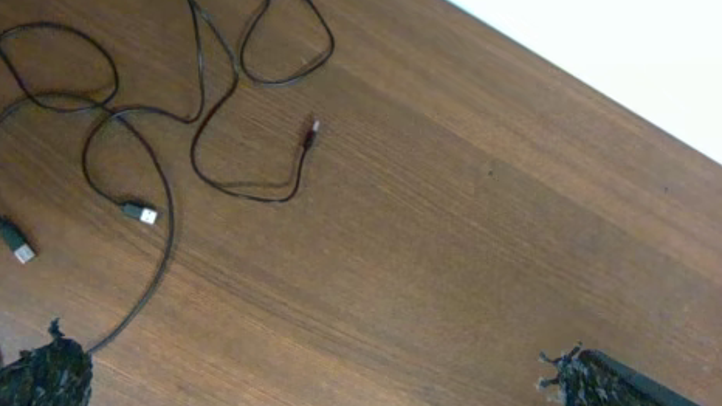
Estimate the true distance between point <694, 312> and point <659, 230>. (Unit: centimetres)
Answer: 10.3 centimetres
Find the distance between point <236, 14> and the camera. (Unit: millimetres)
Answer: 535 millimetres
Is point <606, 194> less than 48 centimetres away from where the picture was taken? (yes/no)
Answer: No
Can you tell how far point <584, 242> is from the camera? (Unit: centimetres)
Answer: 59.1 centimetres
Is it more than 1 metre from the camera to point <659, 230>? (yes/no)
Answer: No
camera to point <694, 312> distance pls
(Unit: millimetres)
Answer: 610 millimetres
